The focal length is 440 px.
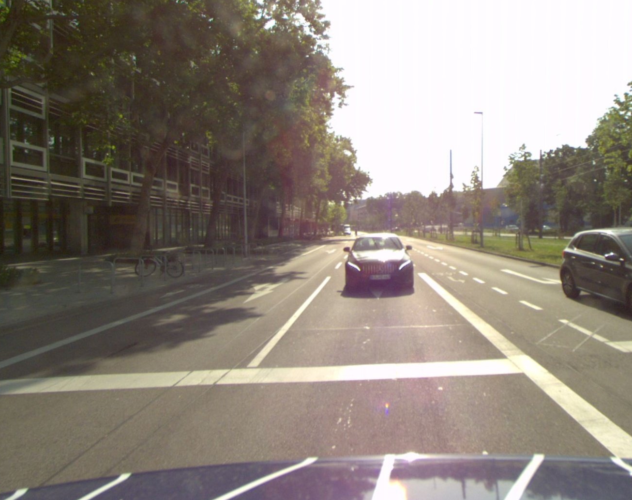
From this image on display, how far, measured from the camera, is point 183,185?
4234 centimetres

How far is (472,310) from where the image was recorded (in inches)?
335

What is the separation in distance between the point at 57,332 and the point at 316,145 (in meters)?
21.2

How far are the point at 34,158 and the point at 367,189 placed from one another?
52633 millimetres

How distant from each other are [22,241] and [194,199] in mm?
15028

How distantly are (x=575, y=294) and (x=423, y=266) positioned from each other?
32.1ft

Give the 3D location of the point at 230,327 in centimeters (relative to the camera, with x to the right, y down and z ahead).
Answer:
(-146, 140, 848)

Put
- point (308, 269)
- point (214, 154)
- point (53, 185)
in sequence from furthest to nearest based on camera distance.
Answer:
point (214, 154), point (53, 185), point (308, 269)

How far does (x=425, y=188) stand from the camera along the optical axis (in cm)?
5539

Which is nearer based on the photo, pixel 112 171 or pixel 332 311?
pixel 332 311

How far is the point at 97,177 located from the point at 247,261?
11.6 metres

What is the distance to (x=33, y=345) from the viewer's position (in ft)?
26.5

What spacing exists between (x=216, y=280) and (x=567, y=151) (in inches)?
2945

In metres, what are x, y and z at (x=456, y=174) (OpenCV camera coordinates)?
(15.05, -7.93, 44.40)

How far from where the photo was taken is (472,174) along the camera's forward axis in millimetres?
31975

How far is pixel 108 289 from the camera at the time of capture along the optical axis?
48.5 feet

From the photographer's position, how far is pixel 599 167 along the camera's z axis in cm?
5880

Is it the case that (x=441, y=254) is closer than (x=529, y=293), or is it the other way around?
(x=529, y=293)

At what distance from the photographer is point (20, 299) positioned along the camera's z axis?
12.8 meters

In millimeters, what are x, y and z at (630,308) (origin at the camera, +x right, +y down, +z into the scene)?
(5010, 936, 6279)

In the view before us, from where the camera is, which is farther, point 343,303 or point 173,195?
point 173,195

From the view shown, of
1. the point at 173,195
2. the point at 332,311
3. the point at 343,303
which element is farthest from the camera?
the point at 173,195

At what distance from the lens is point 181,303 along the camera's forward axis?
39.1 feet
